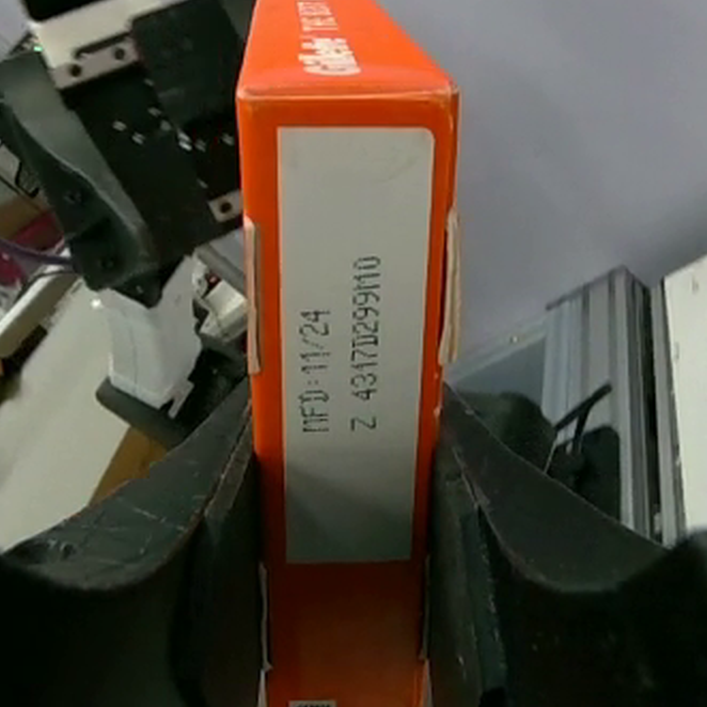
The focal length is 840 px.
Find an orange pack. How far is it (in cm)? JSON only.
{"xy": [347, 112], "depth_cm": 8.7}
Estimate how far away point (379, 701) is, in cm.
12.2
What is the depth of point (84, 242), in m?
0.33
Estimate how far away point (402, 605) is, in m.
0.12
